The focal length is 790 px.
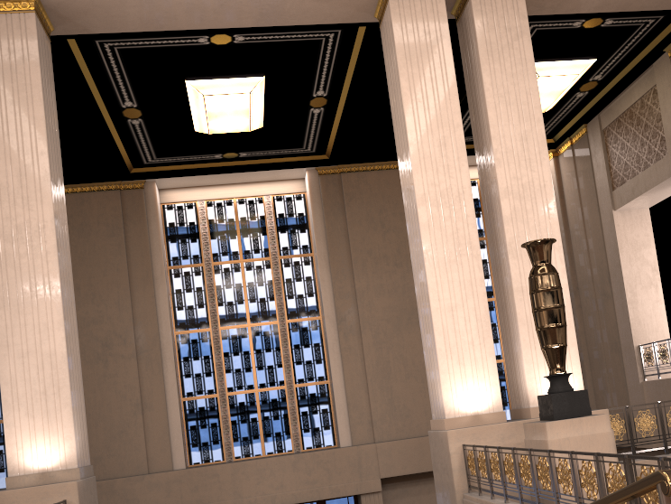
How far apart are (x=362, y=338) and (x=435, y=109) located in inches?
275

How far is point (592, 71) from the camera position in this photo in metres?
13.7

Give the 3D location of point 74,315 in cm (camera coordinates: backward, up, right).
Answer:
(-935, -75, -301)

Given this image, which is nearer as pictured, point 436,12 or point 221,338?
point 436,12

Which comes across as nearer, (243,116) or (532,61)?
(532,61)

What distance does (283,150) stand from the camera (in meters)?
15.7

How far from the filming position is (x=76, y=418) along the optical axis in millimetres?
8695

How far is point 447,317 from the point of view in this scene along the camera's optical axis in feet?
30.2

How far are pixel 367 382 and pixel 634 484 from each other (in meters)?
11.8

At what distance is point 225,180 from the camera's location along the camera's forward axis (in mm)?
16617

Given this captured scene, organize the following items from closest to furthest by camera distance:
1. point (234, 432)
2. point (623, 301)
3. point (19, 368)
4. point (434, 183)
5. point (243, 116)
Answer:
point (19, 368)
point (434, 183)
point (243, 116)
point (623, 301)
point (234, 432)

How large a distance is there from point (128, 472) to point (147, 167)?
229 inches

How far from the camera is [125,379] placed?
1518 centimetres

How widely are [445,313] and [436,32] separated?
346cm

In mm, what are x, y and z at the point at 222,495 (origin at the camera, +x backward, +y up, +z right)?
(-14566, -4522, -2119)

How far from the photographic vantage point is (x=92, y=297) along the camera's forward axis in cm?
1547

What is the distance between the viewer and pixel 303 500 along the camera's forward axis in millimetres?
14664

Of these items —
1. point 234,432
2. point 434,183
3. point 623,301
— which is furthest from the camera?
point 234,432

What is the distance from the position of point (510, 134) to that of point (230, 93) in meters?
4.68

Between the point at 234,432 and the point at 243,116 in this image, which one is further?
the point at 234,432

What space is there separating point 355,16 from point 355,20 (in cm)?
10

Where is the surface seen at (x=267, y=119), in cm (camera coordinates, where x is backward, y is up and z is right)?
(-1420, 226, -116)

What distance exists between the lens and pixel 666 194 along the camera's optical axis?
14.1m
